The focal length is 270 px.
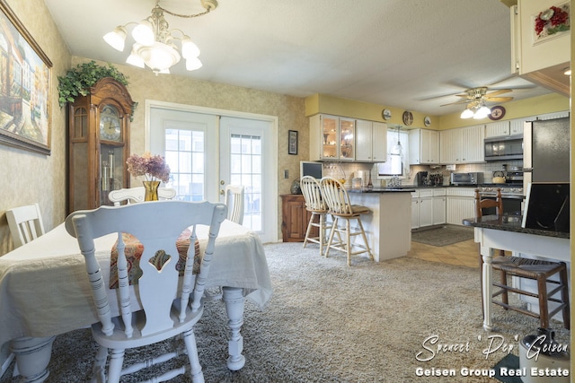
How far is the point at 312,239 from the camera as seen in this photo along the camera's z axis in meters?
4.09

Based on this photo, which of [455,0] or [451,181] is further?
[451,181]

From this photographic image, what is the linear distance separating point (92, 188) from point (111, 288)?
2243mm

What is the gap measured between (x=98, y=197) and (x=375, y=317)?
2.88 m

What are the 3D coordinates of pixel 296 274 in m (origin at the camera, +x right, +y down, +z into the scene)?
(0.10, 0.89, 2.94)

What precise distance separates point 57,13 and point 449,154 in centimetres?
672

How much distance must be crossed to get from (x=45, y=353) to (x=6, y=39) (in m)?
1.61

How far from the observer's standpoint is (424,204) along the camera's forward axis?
5539mm

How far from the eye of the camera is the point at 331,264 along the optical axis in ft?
10.8

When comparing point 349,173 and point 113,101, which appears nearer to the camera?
point 113,101

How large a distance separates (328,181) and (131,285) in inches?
103

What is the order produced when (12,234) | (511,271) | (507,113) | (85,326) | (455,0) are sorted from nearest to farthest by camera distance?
1. (85,326)
2. (12,234)
3. (511,271)
4. (455,0)
5. (507,113)

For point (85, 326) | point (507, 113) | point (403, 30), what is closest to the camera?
point (85, 326)

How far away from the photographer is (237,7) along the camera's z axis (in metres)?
2.24

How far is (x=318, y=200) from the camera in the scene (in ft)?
12.3

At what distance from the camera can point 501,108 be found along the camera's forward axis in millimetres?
5141

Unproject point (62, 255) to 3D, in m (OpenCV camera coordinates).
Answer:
(-0.83, 0.23, 1.01)

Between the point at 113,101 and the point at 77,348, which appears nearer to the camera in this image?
the point at 77,348

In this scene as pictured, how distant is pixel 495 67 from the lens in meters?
3.48

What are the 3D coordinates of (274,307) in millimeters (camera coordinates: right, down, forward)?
(-102, 910, 2156)

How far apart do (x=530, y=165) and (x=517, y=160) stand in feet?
8.37

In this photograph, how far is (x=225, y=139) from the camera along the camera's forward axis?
409 cm

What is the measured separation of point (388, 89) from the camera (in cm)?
433
